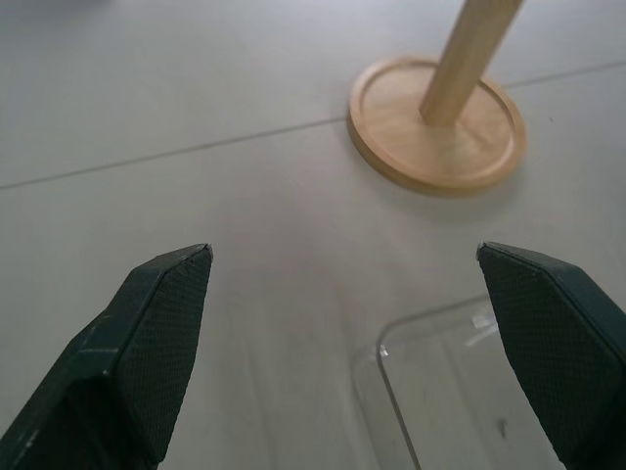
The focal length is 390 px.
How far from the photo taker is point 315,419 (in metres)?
0.171

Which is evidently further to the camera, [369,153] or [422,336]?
[369,153]

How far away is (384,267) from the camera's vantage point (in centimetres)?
21.2

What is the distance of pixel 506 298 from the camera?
0.087 meters

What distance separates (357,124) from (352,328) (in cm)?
13.6

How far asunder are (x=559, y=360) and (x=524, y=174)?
0.222 m

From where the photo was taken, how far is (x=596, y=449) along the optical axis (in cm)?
6.0

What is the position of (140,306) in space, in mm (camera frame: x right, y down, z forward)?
(-29, 12, 65)

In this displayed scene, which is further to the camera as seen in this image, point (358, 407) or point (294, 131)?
point (294, 131)

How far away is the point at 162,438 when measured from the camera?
0.226 feet

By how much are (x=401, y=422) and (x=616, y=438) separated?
0.129 meters

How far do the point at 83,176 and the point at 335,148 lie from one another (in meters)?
0.155

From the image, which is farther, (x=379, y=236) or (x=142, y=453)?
(x=379, y=236)

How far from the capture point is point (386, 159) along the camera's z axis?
244 millimetres

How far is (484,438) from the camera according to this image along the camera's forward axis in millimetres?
172

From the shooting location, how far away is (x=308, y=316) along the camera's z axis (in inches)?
7.65

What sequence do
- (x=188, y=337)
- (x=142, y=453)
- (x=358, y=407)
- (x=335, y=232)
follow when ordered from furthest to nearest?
(x=335, y=232), (x=358, y=407), (x=188, y=337), (x=142, y=453)

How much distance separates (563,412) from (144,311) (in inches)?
2.93

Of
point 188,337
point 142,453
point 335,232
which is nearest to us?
point 142,453

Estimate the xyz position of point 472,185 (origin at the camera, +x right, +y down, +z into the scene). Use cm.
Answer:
(10.0, -3.1, 23.9)

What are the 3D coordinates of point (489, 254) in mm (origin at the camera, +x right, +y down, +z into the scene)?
(44, 4, 94)

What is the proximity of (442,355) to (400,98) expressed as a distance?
0.177m

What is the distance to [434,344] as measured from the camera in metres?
0.193
